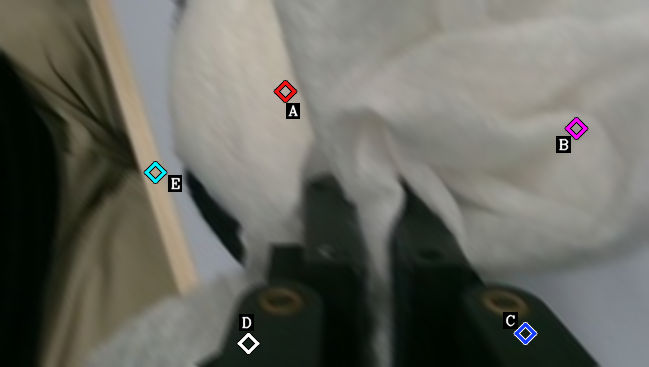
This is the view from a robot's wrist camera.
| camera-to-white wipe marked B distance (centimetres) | 9.5 |
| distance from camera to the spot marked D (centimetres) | 6.2 |
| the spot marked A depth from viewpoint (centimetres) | 10.1 |
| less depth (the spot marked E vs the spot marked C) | spot marked C |
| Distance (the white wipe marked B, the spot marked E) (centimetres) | 18.1 |
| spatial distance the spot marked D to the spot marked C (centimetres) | 3.3 |
